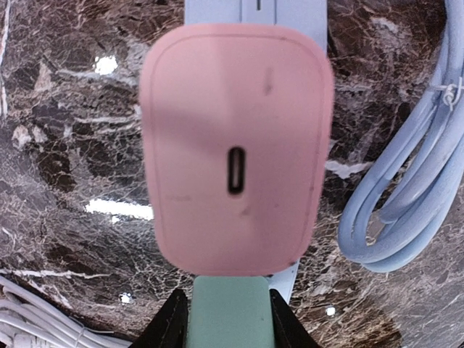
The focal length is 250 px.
Would the light blue power strip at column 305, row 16 need a longer hook than the pink charger to pull it in to the camera?
Answer:
yes
If both were the same real size, which would look smaller in the photo: the pink charger or the light blue power strip?
Answer:
the light blue power strip
Turned upside down by a half turn, would the image show the light blue power strip in its right half?
Answer:
no
Scanning the photo from top to bottom, do you reach the light blue power strip after the pink charger?
Answer:
no
Which is safer from a crop that removes the top part of the photo, the pink charger or the light blue power strip?
Answer:
the pink charger
